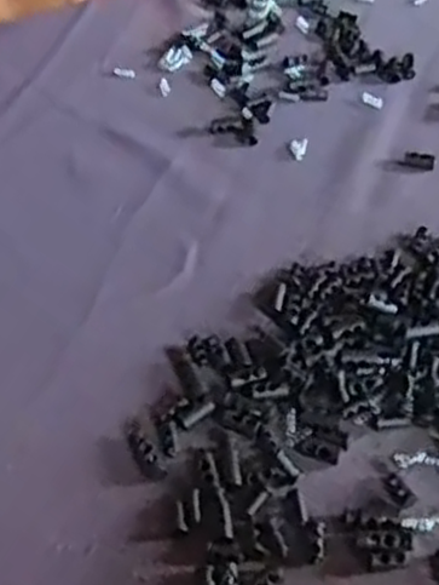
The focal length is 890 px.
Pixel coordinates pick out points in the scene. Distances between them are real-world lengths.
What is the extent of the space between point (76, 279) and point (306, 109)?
0.642 ft

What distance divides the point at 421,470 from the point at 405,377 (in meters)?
0.05

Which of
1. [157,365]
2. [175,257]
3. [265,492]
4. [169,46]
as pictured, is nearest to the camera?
[265,492]

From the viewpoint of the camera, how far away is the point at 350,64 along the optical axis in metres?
0.60

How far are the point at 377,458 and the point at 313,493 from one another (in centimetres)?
3.5

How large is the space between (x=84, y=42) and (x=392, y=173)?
24.3 cm

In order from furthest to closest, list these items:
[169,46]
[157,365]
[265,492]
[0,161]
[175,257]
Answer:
[169,46] → [0,161] → [175,257] → [157,365] → [265,492]

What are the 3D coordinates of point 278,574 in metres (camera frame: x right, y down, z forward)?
(0.024, 0.117, 0.372)

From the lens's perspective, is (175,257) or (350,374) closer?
(350,374)

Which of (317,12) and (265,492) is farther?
(317,12)

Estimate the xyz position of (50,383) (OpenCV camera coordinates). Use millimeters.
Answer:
(-84, 45, 443)

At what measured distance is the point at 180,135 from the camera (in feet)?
1.85

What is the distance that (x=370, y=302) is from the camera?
0.46 m

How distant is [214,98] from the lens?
583 mm

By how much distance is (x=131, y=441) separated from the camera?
416mm

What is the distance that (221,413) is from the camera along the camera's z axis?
1.385 ft

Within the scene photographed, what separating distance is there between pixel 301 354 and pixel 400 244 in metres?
0.10

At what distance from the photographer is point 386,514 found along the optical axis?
390 millimetres

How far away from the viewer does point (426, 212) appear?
51.1cm

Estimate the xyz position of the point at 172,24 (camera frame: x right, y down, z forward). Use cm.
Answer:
(-3.4, -19.1, 63.4)

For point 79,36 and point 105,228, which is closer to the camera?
point 105,228

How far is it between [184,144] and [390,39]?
17.1 cm

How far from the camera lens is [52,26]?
0.64 meters
